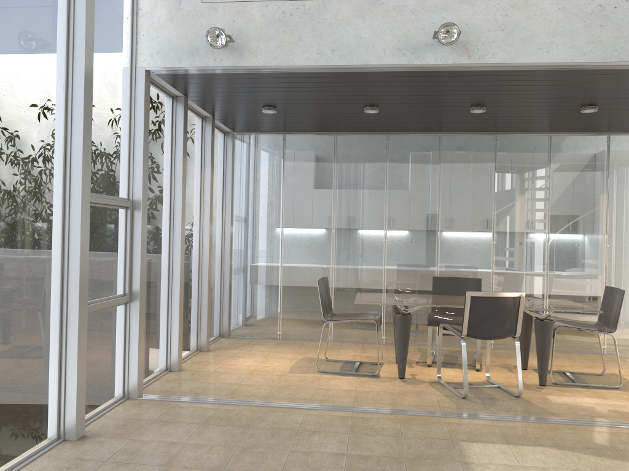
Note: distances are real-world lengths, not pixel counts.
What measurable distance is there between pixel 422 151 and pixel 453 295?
1.98 metres

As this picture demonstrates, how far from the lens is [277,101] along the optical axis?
5.43 meters

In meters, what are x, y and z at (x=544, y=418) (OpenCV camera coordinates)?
(1.75, 1.40, 4.16)

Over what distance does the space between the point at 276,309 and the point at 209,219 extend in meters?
1.58

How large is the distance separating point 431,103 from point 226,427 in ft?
11.7

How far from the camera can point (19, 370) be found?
3.12 m

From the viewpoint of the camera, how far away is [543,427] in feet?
13.1

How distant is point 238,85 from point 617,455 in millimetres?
4053

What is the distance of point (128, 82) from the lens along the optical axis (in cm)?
438

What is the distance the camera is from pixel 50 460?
321cm

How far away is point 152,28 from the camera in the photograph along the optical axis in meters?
4.41

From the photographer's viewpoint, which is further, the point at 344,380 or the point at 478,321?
the point at 344,380

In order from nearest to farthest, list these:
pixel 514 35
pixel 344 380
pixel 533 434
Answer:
1. pixel 533 434
2. pixel 514 35
3. pixel 344 380

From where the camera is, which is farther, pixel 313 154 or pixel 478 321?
pixel 313 154

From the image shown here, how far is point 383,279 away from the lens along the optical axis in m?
6.91

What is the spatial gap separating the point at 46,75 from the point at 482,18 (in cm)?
309

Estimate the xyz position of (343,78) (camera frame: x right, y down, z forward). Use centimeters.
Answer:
(25, -132, 458)

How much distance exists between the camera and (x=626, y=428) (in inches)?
157

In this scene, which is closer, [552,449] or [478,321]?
[552,449]

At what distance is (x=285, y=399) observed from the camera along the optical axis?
451 cm

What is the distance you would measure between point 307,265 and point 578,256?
11.0 ft

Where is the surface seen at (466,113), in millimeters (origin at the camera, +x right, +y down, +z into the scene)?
(1611, -1292, 5771)

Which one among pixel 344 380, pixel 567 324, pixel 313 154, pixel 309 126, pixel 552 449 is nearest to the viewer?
pixel 552 449
